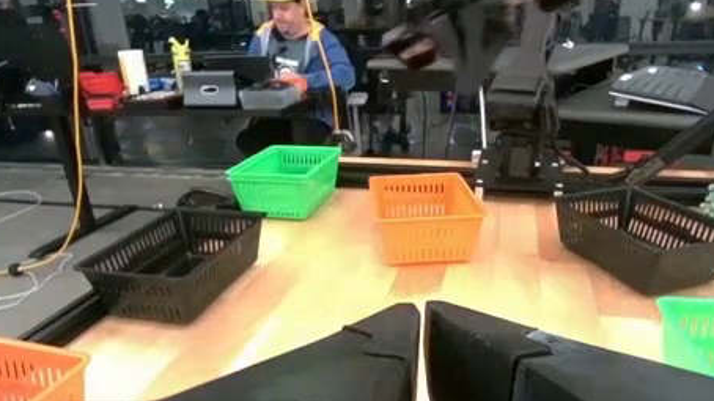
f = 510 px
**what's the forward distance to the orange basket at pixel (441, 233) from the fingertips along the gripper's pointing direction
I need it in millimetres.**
398 mm

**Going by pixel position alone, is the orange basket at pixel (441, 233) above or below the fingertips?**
Above

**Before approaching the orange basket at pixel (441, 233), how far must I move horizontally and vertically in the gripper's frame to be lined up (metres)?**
Right by 0.057 m / down by 0.117 m

